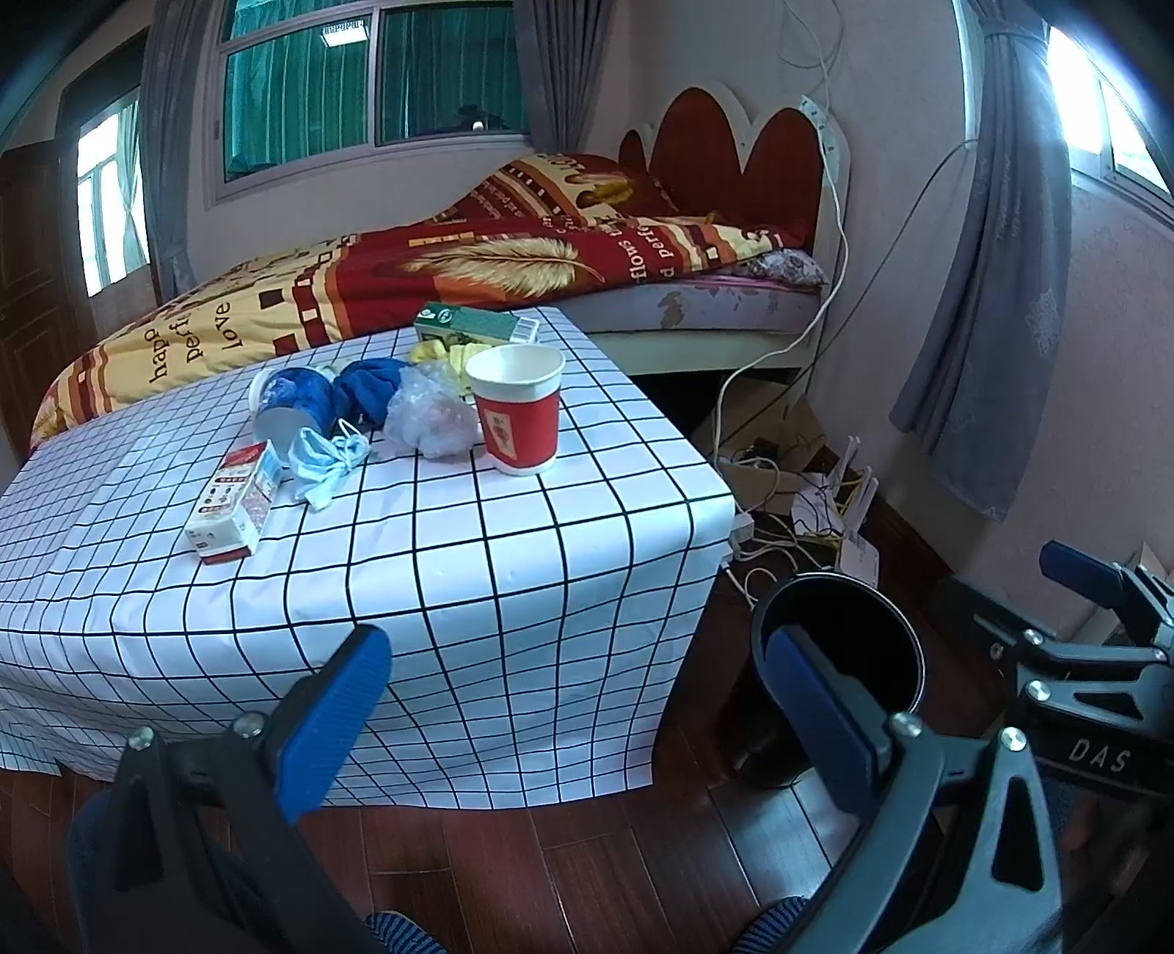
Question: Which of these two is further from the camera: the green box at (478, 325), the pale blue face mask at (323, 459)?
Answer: The green box, it's more distant.

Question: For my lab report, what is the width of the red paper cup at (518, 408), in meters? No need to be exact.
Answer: 0.06 m

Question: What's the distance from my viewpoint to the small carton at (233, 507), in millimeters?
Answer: 244 mm.

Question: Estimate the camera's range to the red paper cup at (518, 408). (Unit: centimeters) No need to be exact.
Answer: About 28 cm from the camera.

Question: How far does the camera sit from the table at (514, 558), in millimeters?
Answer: Somewhere near 270 mm.

